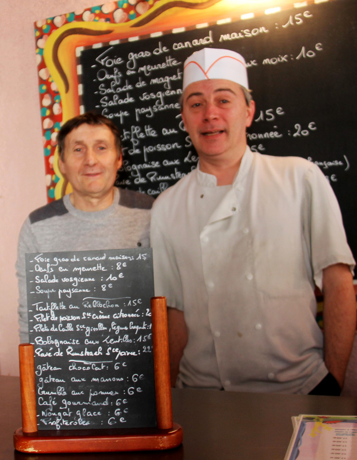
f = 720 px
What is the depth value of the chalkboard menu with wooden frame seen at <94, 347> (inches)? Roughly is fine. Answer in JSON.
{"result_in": 49}
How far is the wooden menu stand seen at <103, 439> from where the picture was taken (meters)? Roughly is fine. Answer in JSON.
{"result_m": 1.20}
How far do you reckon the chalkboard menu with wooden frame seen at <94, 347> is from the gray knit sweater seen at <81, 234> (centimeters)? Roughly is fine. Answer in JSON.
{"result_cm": 69}
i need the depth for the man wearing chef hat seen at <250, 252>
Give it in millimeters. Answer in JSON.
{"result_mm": 1720}
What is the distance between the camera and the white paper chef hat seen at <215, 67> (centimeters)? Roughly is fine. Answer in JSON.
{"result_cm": 176}
